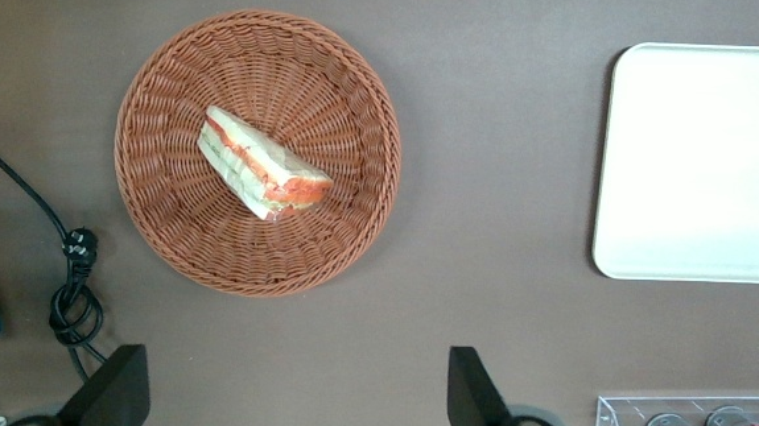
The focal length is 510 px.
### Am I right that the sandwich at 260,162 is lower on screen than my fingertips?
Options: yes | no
no

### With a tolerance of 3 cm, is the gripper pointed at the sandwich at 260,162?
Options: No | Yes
No

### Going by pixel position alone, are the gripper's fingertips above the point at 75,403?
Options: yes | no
yes

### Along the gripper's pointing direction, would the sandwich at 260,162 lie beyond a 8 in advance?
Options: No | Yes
Yes

